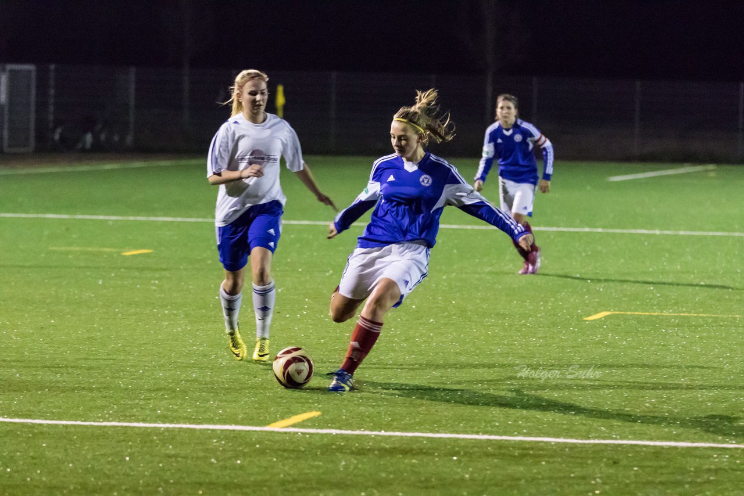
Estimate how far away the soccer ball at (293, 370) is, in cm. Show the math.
Edges: (272, 367), (313, 367)
Physical span ≈ 24.6 cm
Span in pixels = 313 − 272 = 41 px
Focal length ≈ 2430 px
Distance from the camera = focal length × physical span / span in pixels = 2430 × 24.6 / 41 = 1458.0 cm
